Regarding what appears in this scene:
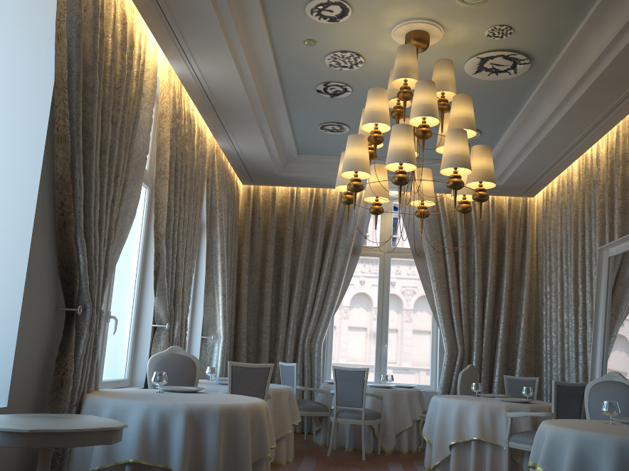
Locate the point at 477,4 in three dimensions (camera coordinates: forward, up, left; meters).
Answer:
(5.53, 2.02, -1.42)

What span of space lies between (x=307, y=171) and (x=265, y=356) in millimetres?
3082

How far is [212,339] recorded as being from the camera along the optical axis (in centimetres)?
930

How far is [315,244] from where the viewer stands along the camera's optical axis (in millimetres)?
10663

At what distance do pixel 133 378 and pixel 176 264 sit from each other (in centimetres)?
132

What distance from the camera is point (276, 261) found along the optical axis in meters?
10.8

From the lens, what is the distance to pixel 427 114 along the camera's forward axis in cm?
529

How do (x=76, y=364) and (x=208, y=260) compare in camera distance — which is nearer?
(x=76, y=364)

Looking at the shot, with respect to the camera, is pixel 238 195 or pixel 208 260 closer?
pixel 208 260

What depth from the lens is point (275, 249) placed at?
10.9 meters

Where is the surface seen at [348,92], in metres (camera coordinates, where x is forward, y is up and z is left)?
(7.48, 1.69, -0.40)

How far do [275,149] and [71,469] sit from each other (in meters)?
5.67

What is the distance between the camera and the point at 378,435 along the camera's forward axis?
26.9 feet

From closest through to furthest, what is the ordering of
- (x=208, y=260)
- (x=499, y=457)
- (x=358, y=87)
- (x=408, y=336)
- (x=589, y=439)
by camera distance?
(x=589, y=439) < (x=499, y=457) < (x=358, y=87) < (x=208, y=260) < (x=408, y=336)

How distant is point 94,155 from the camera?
4.74 meters

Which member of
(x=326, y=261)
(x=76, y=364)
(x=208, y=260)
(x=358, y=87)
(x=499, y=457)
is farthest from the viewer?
(x=326, y=261)

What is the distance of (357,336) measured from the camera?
56.1 ft

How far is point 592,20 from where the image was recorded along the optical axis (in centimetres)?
559

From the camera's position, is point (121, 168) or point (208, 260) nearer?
point (121, 168)

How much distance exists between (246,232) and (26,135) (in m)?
6.40

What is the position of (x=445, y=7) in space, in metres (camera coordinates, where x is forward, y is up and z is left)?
(5.61, 2.03, -1.17)

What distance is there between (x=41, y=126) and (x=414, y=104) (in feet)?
9.65

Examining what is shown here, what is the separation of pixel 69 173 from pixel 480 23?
12.6 feet
